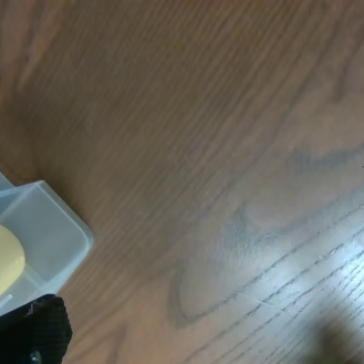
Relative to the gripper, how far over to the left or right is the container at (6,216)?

Left: 190 mm.

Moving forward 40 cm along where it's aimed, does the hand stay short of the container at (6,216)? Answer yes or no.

No.

